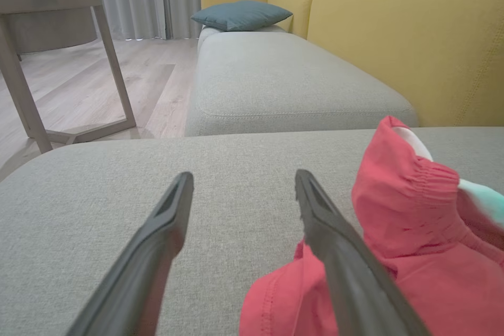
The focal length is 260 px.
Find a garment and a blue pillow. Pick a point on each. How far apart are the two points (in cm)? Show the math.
Garment: pixel (401, 219), depth: about 15.2 cm
Blue pillow: pixel (240, 14), depth: about 152.4 cm
Offset in the image plane: about 89.1 cm
Depth offset = 152.4 - 15.2 = 137.2 cm
Straight-line distance = sqrt(offset in the image plane^2 + depth offset^2) = sqrt(89.1^2 + 137.2^2) = 163.6 cm
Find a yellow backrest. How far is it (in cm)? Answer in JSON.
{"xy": [433, 33], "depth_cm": 61.3}
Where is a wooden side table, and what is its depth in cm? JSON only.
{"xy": [19, 24], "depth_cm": 68.8}
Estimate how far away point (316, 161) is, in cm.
33.0
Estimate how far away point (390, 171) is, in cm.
15.6
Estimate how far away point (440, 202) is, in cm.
13.4
